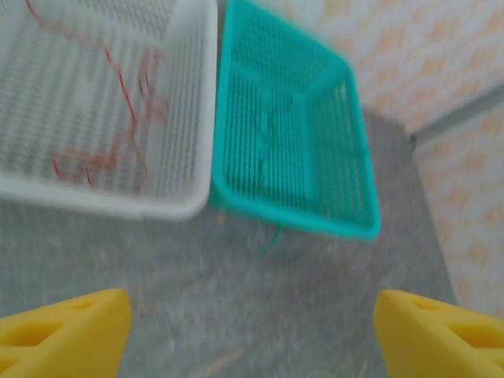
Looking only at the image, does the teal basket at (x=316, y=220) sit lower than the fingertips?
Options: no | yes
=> no
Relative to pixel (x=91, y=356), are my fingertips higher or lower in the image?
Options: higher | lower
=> higher
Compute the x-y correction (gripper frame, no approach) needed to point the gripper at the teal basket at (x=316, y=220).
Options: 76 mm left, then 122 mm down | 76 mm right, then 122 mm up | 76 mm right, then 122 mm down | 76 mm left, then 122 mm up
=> 76 mm right, then 122 mm down
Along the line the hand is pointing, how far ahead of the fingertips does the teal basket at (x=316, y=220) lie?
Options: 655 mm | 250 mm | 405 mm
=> 250 mm
